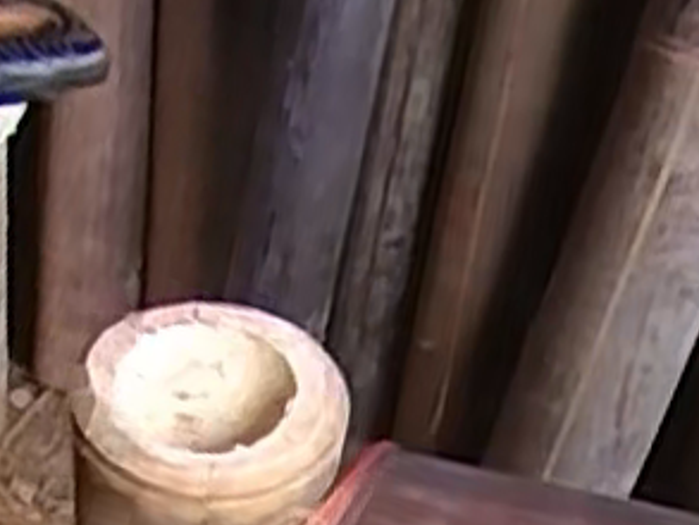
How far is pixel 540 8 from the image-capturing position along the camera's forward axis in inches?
32.24

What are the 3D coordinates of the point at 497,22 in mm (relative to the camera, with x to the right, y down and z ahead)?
(79, -129, 833)

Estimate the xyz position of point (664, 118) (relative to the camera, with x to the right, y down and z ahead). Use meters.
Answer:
(0.149, -0.069, 0.748)

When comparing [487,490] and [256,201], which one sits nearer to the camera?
[487,490]

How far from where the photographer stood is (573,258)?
2.593 feet

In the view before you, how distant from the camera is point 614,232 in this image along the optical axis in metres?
0.77

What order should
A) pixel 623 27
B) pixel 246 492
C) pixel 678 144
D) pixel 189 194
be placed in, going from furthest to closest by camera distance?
pixel 189 194 → pixel 623 27 → pixel 678 144 → pixel 246 492

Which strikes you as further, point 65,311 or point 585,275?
point 65,311

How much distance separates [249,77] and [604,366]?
0.27 metres

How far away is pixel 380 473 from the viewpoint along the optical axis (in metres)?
0.47

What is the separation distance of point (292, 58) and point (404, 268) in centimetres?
14.9

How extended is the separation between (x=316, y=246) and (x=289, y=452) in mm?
463

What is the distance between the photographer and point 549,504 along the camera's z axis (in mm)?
463

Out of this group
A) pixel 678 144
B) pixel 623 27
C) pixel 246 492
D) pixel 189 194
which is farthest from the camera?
pixel 189 194

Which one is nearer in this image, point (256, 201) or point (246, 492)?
point (246, 492)

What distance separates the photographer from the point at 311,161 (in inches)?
34.64

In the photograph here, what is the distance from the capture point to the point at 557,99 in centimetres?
84.0

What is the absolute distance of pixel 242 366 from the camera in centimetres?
47.0

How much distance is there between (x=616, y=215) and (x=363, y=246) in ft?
0.62

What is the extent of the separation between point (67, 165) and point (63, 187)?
1.7 cm

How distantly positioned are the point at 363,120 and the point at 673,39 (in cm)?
19.1

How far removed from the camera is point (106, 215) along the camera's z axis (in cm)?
105.2

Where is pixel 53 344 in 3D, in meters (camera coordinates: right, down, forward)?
(-0.210, 0.059, 1.079)
